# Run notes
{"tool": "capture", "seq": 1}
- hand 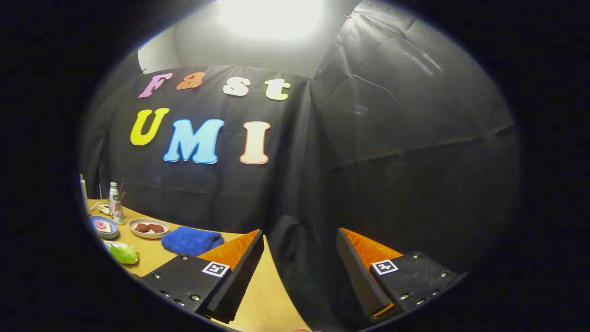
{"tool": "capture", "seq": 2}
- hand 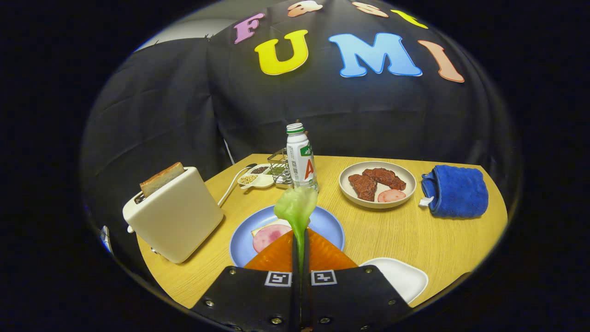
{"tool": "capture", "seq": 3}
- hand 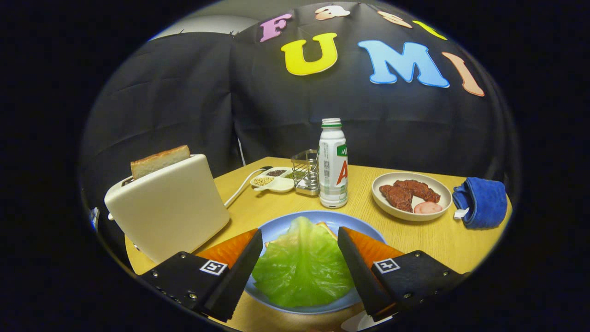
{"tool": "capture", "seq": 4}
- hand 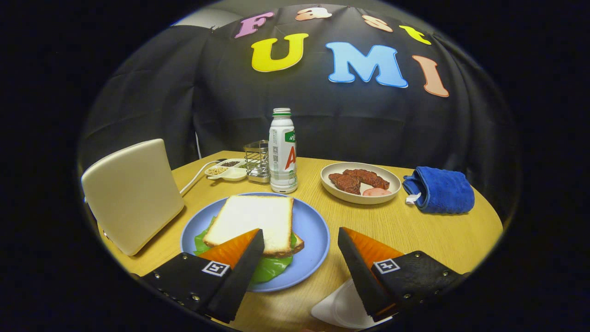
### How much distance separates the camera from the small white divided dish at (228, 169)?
41.9 cm

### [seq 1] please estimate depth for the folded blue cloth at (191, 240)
33.7 cm

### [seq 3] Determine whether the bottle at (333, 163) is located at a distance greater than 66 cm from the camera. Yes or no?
No

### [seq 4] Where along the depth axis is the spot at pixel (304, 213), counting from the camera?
24.0 cm

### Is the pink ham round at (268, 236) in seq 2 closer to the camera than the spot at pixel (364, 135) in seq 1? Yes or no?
Yes

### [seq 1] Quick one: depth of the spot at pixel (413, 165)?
28.0 cm

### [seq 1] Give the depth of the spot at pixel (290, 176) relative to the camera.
87.8 cm

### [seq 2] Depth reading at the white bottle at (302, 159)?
33.2 cm

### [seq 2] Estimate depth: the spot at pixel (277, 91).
64.0 cm

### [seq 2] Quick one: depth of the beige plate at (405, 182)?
34.1 cm

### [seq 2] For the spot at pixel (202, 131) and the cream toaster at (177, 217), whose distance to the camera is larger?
The spot at pixel (202, 131)

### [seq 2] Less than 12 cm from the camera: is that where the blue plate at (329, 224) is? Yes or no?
No

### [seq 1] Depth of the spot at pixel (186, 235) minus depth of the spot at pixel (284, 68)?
-67.6 cm

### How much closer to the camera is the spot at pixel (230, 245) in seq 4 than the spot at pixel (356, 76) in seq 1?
37.0 cm

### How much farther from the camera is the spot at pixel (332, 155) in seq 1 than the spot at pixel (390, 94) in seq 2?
20.2 cm

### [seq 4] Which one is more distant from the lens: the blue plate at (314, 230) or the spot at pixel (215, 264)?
The blue plate at (314, 230)

